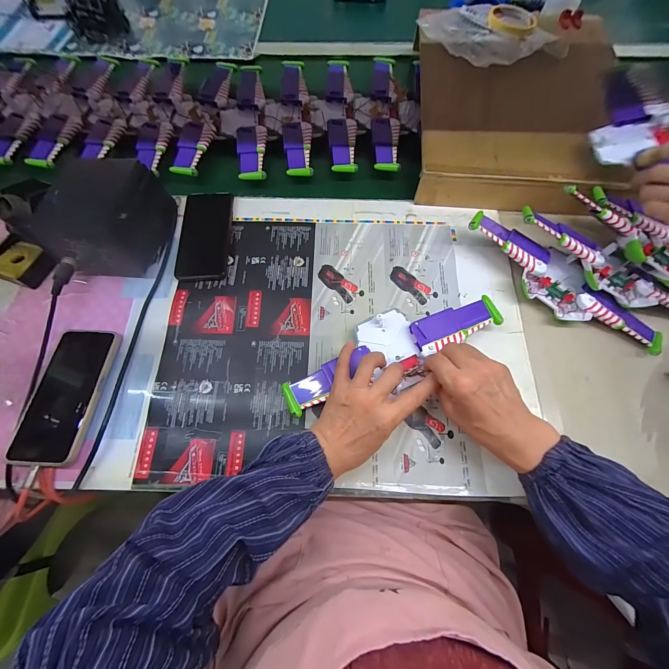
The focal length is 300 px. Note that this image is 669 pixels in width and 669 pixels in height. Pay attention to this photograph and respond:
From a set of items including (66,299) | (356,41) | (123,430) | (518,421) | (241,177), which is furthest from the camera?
(356,41)

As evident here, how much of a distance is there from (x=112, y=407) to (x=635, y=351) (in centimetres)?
68.1

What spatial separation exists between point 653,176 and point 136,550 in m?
0.662

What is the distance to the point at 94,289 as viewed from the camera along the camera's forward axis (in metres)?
0.426

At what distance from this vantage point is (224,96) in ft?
1.798

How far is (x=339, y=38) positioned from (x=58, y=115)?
59.3cm

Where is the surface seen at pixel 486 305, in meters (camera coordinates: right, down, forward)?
(0.202, -0.038, 0.394)

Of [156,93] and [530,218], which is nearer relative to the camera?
[530,218]

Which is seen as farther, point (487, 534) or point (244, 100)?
point (244, 100)

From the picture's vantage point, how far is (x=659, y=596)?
0.725 ft

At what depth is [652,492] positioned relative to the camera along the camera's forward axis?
0.245m

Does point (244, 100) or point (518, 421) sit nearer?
point (518, 421)

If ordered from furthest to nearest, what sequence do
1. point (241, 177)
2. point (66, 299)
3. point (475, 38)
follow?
point (475, 38), point (241, 177), point (66, 299)

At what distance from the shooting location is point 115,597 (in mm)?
221

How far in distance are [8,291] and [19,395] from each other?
0.539 feet

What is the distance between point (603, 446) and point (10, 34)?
1358 millimetres

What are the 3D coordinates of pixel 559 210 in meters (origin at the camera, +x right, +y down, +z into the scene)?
(0.369, -0.203, 0.485)

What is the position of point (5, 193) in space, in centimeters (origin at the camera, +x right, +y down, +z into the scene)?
(-45.2, -19.4, 40.7)

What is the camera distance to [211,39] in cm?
64.8

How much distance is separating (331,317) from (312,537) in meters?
0.278

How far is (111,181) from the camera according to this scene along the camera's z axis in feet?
1.295

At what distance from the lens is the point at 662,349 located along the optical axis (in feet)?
1.277

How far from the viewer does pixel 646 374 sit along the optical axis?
38.3 cm
